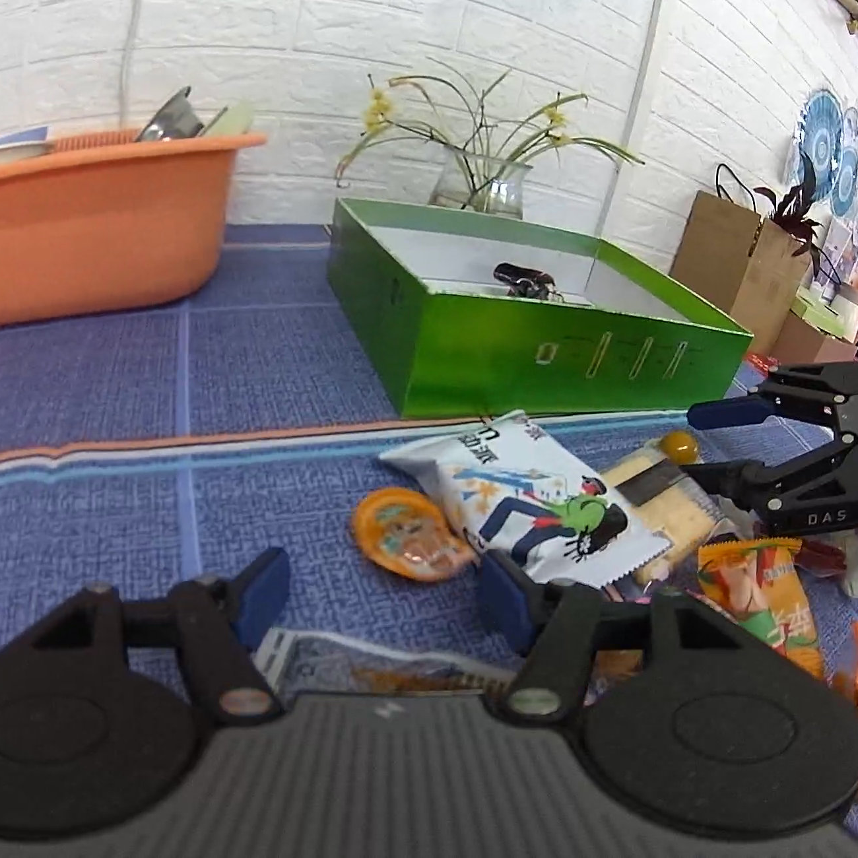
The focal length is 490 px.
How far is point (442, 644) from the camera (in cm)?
15.3
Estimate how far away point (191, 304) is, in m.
0.321
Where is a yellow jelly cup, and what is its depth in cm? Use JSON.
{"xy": [680, 443], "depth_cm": 24.8}
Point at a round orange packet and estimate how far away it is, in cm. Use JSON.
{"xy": [411, 534], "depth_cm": 17.9}
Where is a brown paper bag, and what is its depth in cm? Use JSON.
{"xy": [734, 263], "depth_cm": 63.8}
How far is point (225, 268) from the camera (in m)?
0.384
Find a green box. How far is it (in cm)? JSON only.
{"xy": [509, 343], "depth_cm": 23.7}
